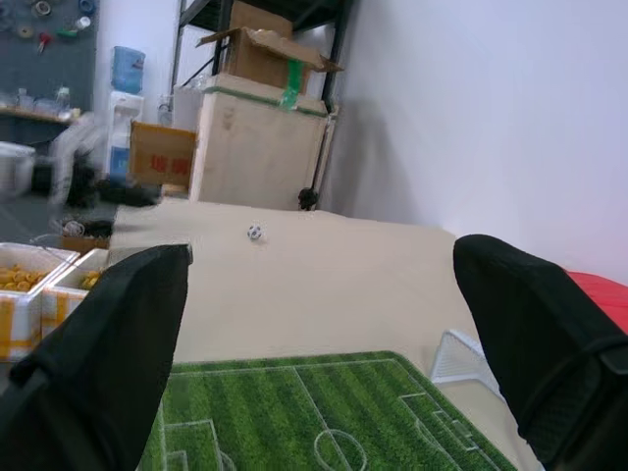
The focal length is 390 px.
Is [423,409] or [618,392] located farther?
[423,409]

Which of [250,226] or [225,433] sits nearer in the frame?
[225,433]

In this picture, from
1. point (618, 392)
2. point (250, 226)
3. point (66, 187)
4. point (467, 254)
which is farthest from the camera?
point (250, 226)

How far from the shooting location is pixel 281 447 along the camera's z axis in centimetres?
23.4

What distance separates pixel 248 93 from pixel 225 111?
91mm

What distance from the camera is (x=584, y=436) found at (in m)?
0.06

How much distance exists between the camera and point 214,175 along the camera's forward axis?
1229 millimetres

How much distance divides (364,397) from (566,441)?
25.1 centimetres

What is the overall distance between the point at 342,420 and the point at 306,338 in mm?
106

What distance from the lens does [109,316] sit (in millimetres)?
62

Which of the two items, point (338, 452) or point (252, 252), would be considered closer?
point (338, 452)

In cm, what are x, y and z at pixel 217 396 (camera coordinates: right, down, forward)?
(-6.3, 11.3, 26.6)

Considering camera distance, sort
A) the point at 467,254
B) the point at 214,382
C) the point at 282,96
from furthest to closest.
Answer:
1. the point at 282,96
2. the point at 214,382
3. the point at 467,254

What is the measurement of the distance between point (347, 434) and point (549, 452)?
213 millimetres

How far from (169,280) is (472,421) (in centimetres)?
29.9

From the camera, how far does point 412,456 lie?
0.818 feet

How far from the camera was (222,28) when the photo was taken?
128.3 centimetres

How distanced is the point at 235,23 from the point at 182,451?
1302 millimetres

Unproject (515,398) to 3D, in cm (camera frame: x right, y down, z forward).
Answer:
(4.2, 3.3, 7.7)

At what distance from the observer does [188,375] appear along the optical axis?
279 millimetres

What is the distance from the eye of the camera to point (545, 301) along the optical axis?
0.07 meters

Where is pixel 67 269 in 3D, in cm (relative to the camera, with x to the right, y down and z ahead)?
(-89.4, 13.4, 142.4)

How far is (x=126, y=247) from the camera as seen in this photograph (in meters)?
0.47
